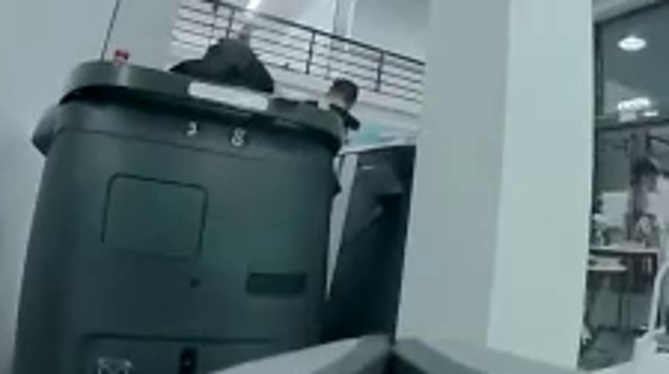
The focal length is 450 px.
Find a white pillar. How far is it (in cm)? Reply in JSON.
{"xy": [503, 60], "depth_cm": 65.3}
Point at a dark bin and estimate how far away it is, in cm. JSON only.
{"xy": [170, 262], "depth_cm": 65.4}
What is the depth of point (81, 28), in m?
1.197
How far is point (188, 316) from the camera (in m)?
0.656
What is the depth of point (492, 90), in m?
0.663
